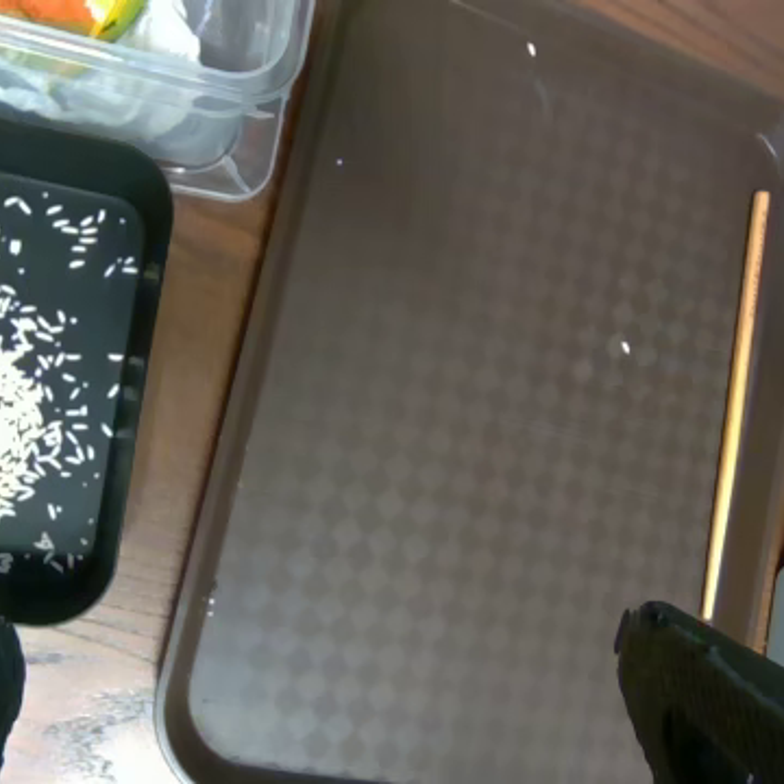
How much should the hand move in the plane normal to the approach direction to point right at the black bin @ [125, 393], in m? left: 0.083 metres, down: 0.065 metres
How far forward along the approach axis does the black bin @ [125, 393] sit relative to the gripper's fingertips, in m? 0.208 metres
